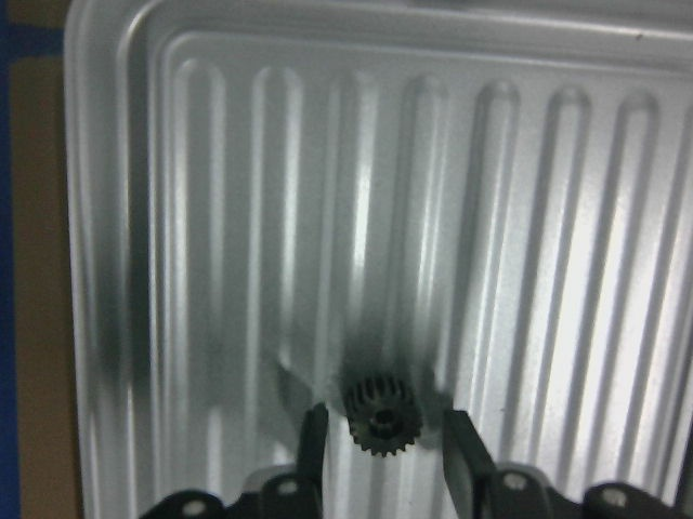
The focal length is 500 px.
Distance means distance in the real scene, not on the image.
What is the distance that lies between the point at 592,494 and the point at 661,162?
0.096 m

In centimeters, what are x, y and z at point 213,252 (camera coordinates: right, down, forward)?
(-3.8, -0.2, 14.4)

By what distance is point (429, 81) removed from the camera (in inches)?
5.42

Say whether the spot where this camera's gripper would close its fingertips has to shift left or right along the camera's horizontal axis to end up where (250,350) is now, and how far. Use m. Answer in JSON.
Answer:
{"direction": "left", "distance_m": 0.041}

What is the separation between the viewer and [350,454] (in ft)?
0.523

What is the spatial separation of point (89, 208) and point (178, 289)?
32 mm

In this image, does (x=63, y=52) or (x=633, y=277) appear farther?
(x=633, y=277)

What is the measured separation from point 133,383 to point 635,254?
155 millimetres

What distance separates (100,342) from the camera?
0.477 ft

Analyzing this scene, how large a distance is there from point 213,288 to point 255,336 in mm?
19

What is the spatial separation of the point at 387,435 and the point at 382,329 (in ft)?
0.101

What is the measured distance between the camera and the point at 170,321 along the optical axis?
14.7 cm

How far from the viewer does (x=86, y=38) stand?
0.402 feet

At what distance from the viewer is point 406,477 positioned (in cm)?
16.2

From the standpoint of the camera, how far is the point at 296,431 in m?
0.157

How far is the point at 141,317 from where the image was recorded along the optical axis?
0.146 m

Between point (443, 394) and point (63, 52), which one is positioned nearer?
point (63, 52)

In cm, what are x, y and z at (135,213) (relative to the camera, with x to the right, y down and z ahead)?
(-5.9, -1.3, 14.0)

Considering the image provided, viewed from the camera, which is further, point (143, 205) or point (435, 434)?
point (435, 434)

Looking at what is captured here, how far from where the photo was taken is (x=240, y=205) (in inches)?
5.57

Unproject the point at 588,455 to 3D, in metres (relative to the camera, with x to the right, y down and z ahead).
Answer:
(0.079, 0.065, 0.165)

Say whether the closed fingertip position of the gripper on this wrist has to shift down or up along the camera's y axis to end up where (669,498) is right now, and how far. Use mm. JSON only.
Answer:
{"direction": "down", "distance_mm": 24}

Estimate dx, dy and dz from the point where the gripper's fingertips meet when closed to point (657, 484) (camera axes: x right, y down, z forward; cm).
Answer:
(9.3, 1.9, 0.9)

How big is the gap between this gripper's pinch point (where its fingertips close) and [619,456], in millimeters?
78

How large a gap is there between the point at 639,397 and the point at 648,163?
7.4 cm
